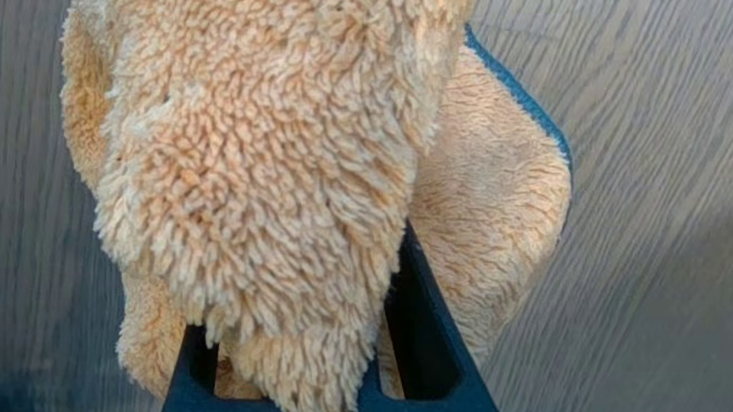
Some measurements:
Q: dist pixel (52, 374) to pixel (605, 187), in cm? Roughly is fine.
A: About 40 cm
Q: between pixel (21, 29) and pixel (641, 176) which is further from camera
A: Pixel (641, 176)
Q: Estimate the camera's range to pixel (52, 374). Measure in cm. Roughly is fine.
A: About 49 cm
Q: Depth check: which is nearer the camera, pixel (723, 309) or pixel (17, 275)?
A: Pixel (17, 275)
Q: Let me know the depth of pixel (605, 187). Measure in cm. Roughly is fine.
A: About 47 cm
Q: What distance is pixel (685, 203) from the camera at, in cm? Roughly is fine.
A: About 49 cm
